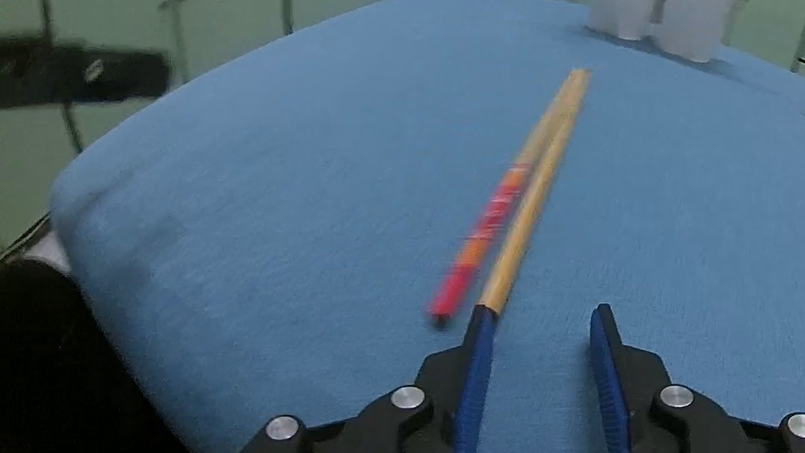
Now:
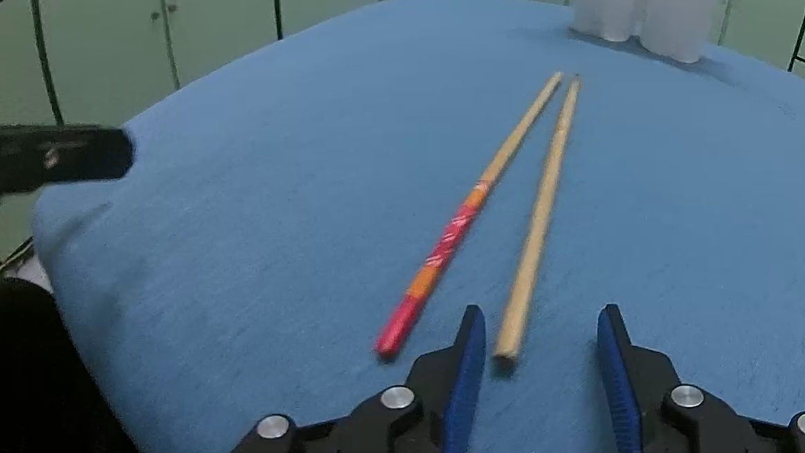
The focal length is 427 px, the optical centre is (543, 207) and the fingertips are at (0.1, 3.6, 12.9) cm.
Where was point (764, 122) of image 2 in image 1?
[776, 121]
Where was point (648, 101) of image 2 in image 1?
[665, 98]
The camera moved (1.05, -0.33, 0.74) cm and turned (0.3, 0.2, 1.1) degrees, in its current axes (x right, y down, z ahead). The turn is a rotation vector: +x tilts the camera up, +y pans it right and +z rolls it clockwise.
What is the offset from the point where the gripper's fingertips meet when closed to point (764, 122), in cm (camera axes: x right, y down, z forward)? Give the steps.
Match in image 1: (776, 121)
Lens distortion: too large to triangulate
Estimated depth ≈ 29.9 cm
Right of the camera ≈ 17.5 cm
Down from the camera ≈ -6.7 cm
From the fingertips = (right, down, depth) - fingertips = (17.5, -6.7, 29.9) - (0.1, 3.6, 12.9) = (17.4, -10.3, 17.0) cm
Between the fingers? no
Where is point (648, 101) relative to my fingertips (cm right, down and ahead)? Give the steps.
Match in image 1: (665, 98)
Lens distortion: too large to triangulate
Estimated depth ≈ 29.0 cm
Right of the camera ≈ 7.5 cm
Down from the camera ≈ -7.5 cm
From the fingertips = (right, down, depth) - fingertips = (7.5, -7.5, 29.0) - (0.1, 3.6, 12.9) = (7.4, -11.1, 16.1) cm
Between the fingers? no
